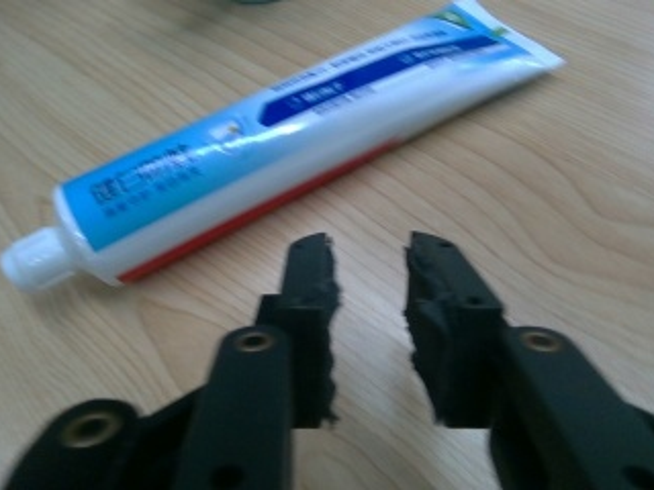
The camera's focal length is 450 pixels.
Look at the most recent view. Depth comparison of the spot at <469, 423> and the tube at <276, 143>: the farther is the tube at <276, 143>.
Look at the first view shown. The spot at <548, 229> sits 15 centimetres from the camera.
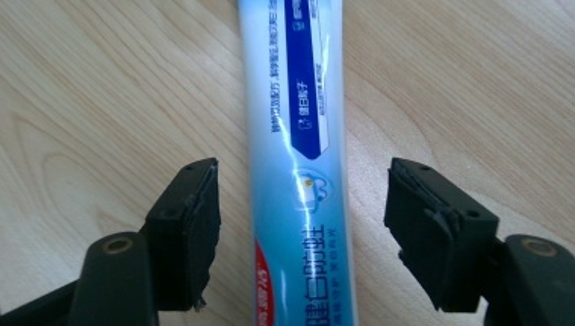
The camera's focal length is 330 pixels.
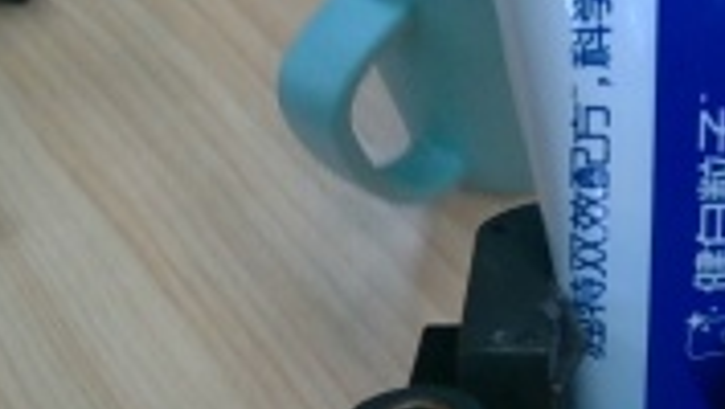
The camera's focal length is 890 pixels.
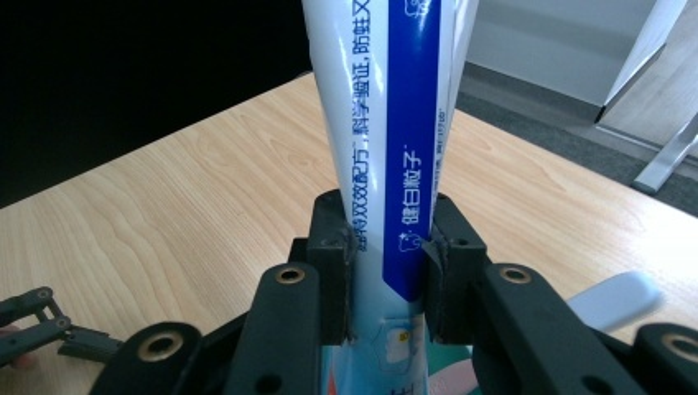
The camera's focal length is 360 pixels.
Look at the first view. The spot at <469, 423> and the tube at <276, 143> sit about 10 centimetres from each other.
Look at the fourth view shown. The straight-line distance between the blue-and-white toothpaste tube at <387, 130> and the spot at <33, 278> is 37 centimetres.
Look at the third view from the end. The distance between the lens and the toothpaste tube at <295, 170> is 12 centimetres.
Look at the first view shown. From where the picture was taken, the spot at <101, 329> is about 15 centimetres away.
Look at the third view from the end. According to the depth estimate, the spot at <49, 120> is 16 centimetres from the camera.
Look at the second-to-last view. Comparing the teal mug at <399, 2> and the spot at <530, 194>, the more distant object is the spot at <530, 194>.
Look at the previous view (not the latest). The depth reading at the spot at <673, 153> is 7 centimetres.
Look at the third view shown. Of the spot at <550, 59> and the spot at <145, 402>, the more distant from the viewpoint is the spot at <145, 402>.
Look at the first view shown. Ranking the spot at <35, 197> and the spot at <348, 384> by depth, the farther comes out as the spot at <35, 197>.
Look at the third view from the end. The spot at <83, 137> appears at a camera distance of 16 centimetres.
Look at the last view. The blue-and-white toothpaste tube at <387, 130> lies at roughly 7 centimetres from the camera.
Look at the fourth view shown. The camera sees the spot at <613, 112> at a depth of 143 centimetres.
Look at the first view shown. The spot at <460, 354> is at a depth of 8 centimetres.
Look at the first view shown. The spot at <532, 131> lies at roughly 17 centimetres from the camera.
